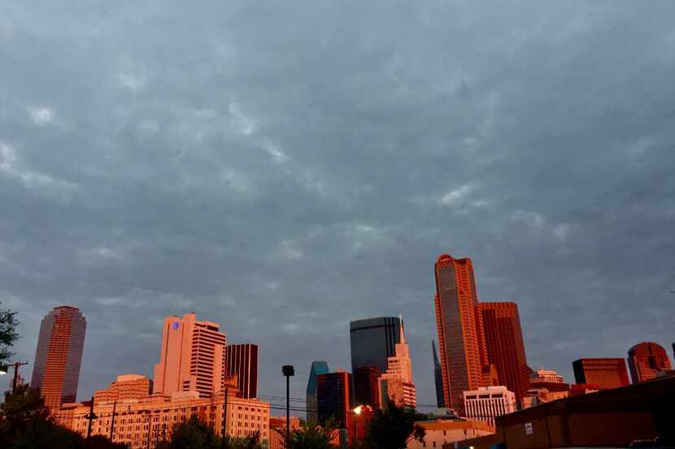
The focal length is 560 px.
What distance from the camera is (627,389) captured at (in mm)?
32688

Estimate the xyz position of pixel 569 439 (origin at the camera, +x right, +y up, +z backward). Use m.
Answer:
(16.74, -15.54, -40.34)

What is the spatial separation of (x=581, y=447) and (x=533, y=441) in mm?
9204

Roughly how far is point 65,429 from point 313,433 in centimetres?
1918

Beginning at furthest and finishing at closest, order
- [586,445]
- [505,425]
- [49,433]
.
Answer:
[505,425] > [586,445] > [49,433]

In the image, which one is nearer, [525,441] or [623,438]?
[623,438]

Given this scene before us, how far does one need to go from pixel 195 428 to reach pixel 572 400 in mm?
29718

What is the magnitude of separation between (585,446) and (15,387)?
47.9m

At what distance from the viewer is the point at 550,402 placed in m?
43.6

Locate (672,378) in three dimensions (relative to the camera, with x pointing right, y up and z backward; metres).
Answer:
(18.15, -8.38, -30.34)

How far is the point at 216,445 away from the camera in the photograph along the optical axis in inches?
1829

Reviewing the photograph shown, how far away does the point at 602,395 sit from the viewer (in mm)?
34188

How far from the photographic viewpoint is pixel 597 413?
40.8 metres

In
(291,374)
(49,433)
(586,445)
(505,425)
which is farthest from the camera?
(505,425)

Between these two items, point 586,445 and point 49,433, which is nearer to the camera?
point 49,433

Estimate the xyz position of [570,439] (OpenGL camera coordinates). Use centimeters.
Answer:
(1679, -1553, -4031)

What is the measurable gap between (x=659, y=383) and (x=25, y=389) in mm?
50484

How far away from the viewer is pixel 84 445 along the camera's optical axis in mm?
44906

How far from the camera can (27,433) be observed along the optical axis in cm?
3238

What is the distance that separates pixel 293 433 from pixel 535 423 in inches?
796

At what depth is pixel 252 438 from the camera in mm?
51062

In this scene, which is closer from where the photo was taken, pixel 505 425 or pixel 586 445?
pixel 586 445

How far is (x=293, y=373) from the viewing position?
47000 millimetres
